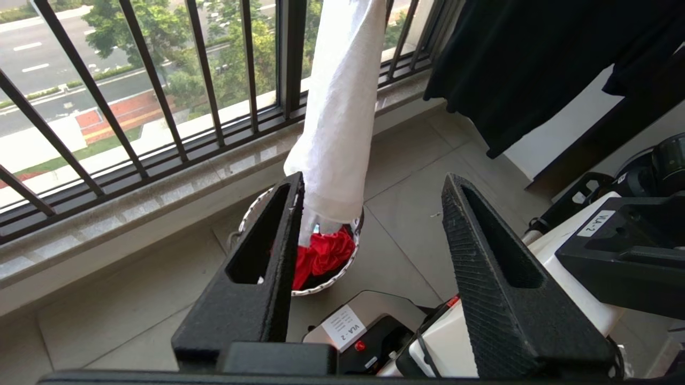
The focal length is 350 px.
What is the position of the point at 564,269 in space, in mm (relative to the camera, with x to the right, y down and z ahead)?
(163, 54, 255)

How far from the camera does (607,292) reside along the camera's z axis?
235mm

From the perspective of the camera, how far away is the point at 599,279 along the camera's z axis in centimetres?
23.6

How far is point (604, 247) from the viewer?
0.242 m

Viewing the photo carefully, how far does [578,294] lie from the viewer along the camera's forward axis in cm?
24.6

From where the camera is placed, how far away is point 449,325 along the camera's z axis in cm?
39.8

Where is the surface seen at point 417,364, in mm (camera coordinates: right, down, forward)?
(96, 222, 456)

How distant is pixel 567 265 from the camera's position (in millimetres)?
252

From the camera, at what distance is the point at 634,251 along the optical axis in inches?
8.55

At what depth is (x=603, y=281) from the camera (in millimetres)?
233
